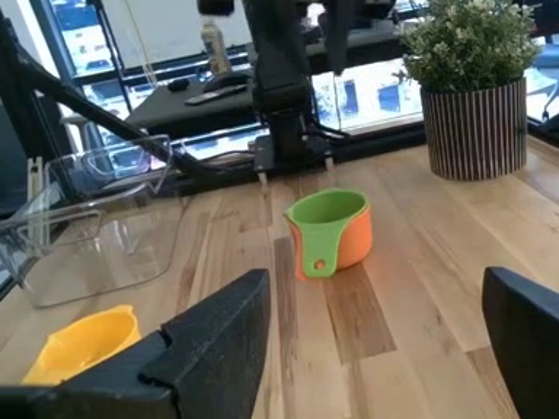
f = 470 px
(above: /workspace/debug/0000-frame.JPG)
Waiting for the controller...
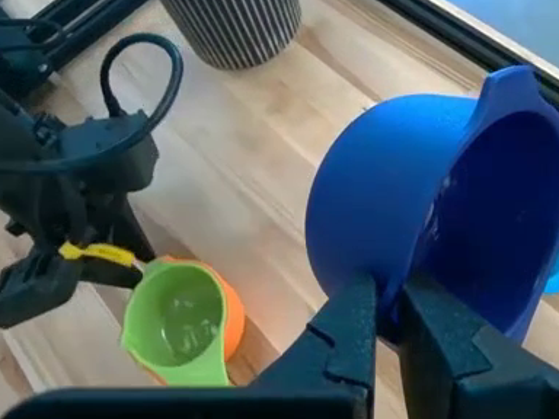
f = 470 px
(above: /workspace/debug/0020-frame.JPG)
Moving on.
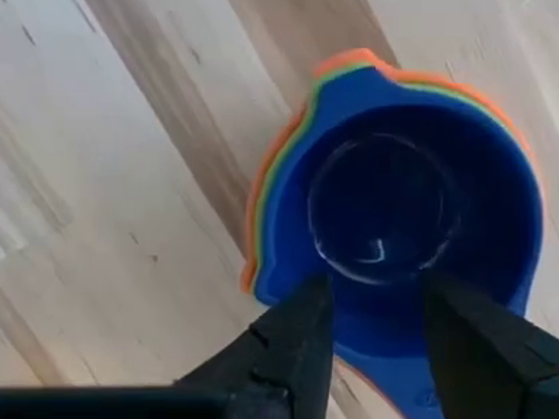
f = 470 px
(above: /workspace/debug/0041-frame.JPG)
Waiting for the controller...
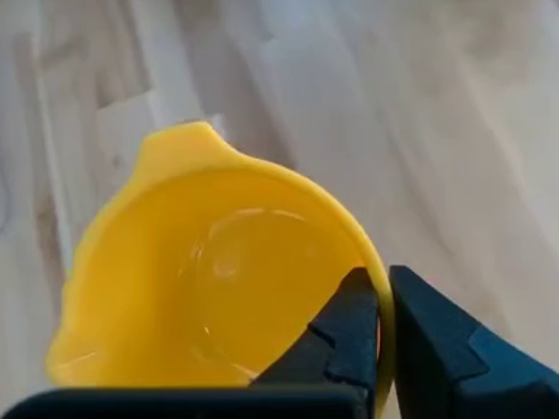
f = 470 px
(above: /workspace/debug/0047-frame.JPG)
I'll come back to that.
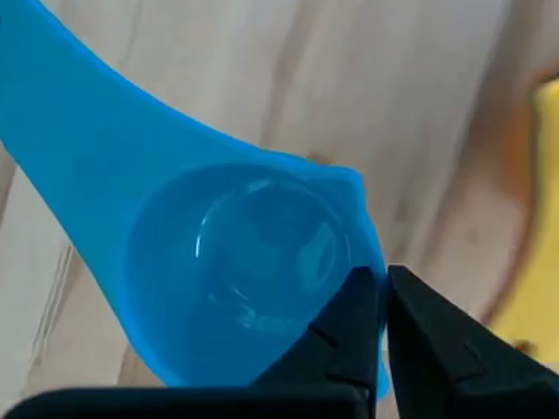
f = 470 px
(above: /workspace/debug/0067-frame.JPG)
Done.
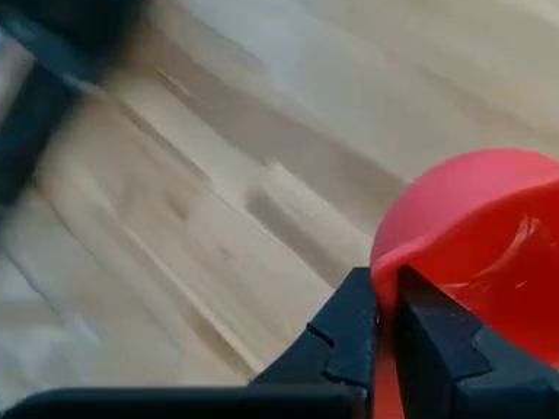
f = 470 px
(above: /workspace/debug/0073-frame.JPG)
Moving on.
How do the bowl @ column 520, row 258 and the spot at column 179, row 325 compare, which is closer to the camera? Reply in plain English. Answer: Between the bowl @ column 520, row 258 and the spot at column 179, row 325, the one closer to the camera is the bowl @ column 520, row 258.
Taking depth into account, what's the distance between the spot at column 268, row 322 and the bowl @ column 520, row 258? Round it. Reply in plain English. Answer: Taking depth into account, the spot at column 268, row 322 and the bowl @ column 520, row 258 are 0.25 m apart.
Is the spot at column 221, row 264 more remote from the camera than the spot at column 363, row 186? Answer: yes
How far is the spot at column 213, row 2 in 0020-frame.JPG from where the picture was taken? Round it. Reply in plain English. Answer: The camera is separated from the spot at column 213, row 2 in 0020-frame.JPG by 0.43 m.
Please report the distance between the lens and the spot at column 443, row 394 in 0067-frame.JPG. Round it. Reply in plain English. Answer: From the lens, the spot at column 443, row 394 in 0067-frame.JPG is about 0.06 m away.
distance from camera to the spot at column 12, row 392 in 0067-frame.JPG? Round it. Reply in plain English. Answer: The spot at column 12, row 392 in 0067-frame.JPG is at a depth of 0.29 m.
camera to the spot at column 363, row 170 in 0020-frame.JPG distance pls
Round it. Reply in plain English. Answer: From the lens, the spot at column 363, row 170 in 0020-frame.JPG is about 0.11 m away.
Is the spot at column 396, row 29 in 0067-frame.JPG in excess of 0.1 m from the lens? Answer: yes
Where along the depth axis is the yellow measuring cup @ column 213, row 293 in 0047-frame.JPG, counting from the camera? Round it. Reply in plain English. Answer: Along the camera's viewing axis, the yellow measuring cup @ column 213, row 293 in 0047-frame.JPG is 0.13 m out.
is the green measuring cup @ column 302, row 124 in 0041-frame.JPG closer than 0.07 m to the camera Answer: no
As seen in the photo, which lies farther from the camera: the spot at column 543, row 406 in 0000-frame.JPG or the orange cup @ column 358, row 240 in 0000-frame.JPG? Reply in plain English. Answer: Of the spot at column 543, row 406 in 0000-frame.JPG and the orange cup @ column 358, row 240 in 0000-frame.JPG, the one farther from the camera is the orange cup @ column 358, row 240 in 0000-frame.JPG.
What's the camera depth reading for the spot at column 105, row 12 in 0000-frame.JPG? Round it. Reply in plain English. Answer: Relative to the camera, the spot at column 105, row 12 in 0000-frame.JPG sits at a depth of 3.22 m.
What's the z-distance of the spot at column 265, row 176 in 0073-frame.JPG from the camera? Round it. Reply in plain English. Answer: The range from the camera to the spot at column 265, row 176 in 0073-frame.JPG is 0.37 m.
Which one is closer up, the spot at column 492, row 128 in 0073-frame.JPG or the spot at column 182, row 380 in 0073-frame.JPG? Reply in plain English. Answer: Out of the spot at column 492, row 128 in 0073-frame.JPG and the spot at column 182, row 380 in 0073-frame.JPG, closest to the camera is the spot at column 492, row 128 in 0073-frame.JPG.
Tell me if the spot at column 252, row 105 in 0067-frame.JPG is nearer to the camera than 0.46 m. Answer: yes
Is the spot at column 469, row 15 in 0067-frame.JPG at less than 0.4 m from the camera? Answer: yes
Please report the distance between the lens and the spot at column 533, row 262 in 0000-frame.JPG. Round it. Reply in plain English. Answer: The camera sees the spot at column 533, row 262 in 0000-frame.JPG at a depth of 0.40 m.
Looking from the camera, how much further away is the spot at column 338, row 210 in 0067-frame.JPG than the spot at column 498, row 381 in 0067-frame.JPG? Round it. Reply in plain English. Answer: The additional distance from the camera to the spot at column 338, row 210 in 0067-frame.JPG, beyond the spot at column 498, row 381 in 0067-frame.JPG, is 0.05 m.
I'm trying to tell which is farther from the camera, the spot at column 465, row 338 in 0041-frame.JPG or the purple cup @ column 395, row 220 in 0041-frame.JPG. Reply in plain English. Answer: As for the spot at column 465, row 338 in 0041-frame.JPG and the purple cup @ column 395, row 220 in 0041-frame.JPG, the farther away is the purple cup @ column 395, row 220 in 0041-frame.JPG.
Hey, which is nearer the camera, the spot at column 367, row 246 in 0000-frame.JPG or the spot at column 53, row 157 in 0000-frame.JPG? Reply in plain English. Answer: For the spot at column 367, row 246 in 0000-frame.JPG versus the spot at column 53, row 157 in 0000-frame.JPG, closer to the camera is the spot at column 367, row 246 in 0000-frame.JPG.
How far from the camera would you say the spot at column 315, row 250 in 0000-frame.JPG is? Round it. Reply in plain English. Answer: From where the picture was taken, the spot at column 315, row 250 in 0000-frame.JPG is about 0.42 m away.
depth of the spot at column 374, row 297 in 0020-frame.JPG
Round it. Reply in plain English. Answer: From the lens, the spot at column 374, row 297 in 0020-frame.JPG is about 0.09 m away.
